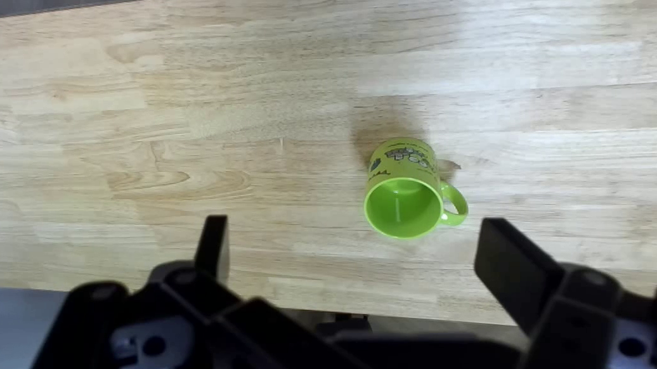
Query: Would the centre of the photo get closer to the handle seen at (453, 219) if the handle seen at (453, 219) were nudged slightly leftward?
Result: Yes
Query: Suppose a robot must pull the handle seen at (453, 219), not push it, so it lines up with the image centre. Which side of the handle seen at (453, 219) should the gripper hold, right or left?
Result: Left
